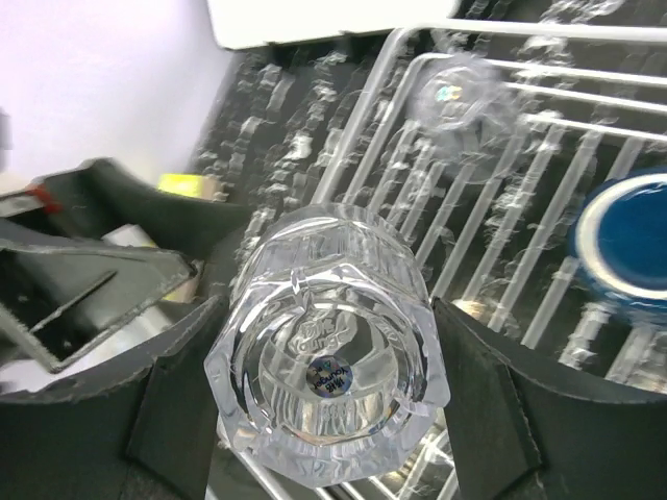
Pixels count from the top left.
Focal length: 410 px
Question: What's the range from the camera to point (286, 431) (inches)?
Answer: Estimated at 4.5 inches.

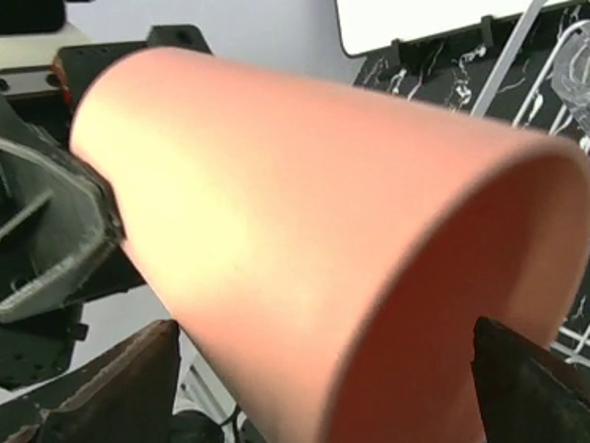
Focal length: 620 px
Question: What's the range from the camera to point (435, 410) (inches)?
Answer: Estimated at 5.8 inches.

